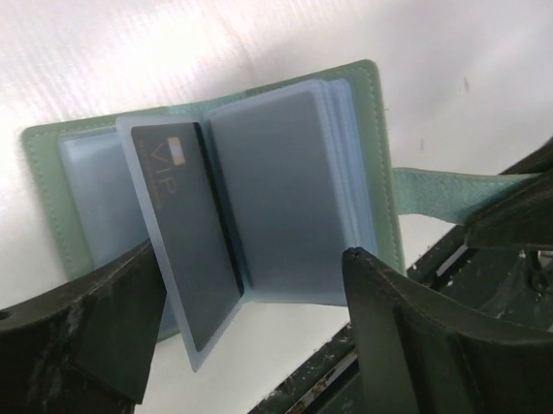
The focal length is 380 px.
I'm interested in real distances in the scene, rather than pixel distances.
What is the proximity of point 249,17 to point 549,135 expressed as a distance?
29.2 centimetres

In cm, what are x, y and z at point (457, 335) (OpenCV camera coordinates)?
(3.0, 2.1, 6.3)

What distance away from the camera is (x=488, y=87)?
28.4 centimetres

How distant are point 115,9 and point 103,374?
144mm

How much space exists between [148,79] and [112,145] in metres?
0.035

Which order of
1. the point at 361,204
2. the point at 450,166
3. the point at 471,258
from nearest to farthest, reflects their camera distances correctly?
the point at 361,204 → the point at 450,166 → the point at 471,258

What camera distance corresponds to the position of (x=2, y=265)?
0.146 meters

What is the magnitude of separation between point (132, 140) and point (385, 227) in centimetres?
10.1

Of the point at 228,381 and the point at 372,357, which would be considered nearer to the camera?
the point at 372,357

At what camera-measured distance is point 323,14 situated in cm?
20.9

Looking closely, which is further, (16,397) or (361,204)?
(361,204)

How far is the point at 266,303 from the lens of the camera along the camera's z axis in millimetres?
206

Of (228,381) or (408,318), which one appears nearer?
(408,318)

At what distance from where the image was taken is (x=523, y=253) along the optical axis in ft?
1.073

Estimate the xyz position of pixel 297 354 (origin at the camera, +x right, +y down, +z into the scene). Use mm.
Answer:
(12, 85, 219)

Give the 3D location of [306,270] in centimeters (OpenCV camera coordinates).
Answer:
(1.3, 2.8, 16.7)

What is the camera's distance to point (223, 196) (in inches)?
6.92

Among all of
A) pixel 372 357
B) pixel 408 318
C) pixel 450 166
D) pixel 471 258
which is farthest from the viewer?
pixel 471 258

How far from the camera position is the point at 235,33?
0.185m

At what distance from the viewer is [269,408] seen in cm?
22.4

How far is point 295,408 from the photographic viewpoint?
9.10 inches

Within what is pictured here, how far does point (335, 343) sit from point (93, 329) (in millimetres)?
186

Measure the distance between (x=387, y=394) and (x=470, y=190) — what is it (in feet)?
0.249
